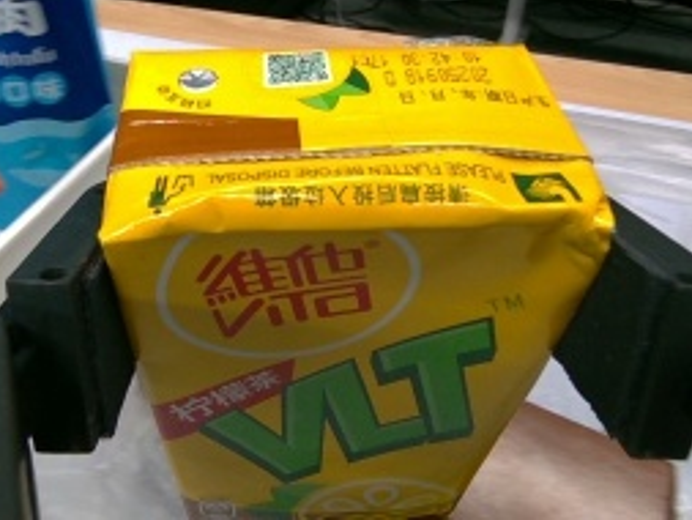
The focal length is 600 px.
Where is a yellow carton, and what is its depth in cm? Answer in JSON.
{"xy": [343, 286], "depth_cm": 7.0}
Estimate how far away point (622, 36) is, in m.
1.695
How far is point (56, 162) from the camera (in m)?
0.302
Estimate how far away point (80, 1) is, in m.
0.253
